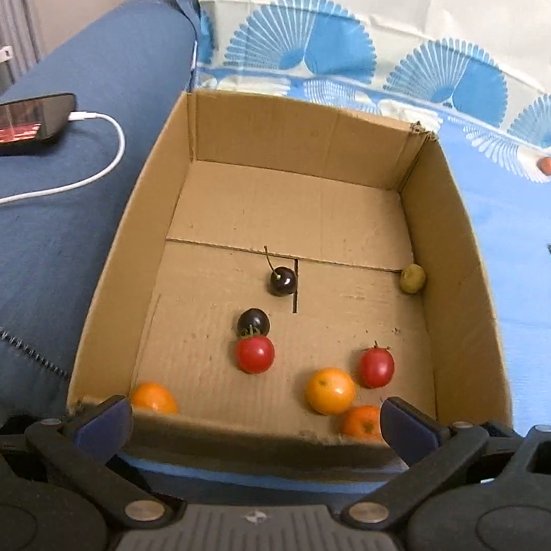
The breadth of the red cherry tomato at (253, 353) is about 31 millimetres.
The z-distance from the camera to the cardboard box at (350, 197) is 432 millimetres.
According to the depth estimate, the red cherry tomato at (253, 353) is 299 millimetres from the camera.
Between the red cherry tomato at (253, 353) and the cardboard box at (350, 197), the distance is 241 millimetres.
